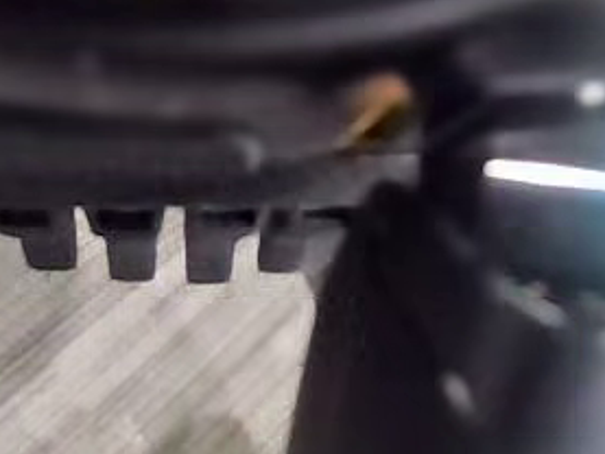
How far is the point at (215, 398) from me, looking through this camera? 786 mm.
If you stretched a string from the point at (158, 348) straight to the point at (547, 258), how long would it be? 713 mm.
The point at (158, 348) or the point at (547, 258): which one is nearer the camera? The point at (547, 258).
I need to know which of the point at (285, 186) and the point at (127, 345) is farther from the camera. The point at (127, 345).
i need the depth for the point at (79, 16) 44 mm.
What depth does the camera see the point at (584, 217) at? 52 mm.
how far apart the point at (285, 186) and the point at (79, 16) 30 mm.
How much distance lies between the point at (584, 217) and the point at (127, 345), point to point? 691 mm.
